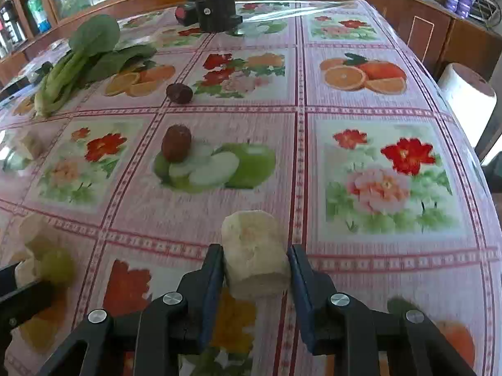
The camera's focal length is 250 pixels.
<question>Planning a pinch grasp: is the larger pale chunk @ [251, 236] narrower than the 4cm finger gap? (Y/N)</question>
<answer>Y</answer>
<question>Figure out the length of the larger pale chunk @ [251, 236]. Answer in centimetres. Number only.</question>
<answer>4.1</answer>
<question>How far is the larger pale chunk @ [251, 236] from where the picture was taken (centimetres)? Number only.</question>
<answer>10.9</answer>
